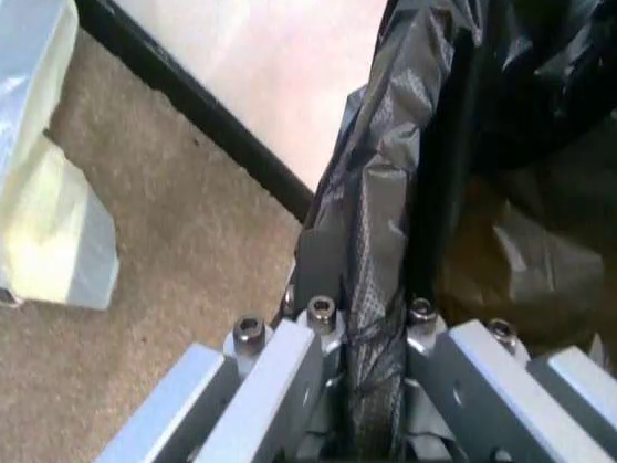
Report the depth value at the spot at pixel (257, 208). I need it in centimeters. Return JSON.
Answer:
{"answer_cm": 50.2}
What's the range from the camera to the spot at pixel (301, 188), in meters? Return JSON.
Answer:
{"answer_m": 0.513}
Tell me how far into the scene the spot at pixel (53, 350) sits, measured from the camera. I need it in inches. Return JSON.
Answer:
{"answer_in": 12.9}
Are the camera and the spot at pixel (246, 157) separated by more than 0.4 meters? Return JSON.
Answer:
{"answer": true}
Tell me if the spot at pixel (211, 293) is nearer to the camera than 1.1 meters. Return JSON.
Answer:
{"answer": true}
